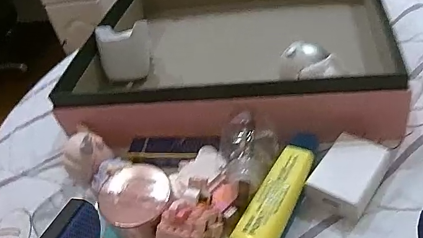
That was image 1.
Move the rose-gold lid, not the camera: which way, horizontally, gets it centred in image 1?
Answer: right
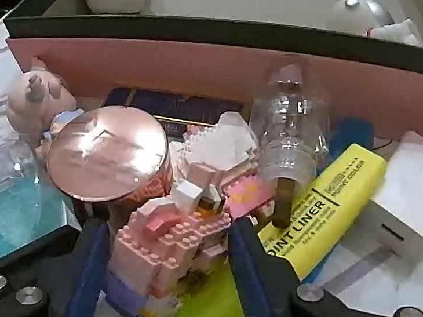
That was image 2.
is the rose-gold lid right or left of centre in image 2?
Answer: left
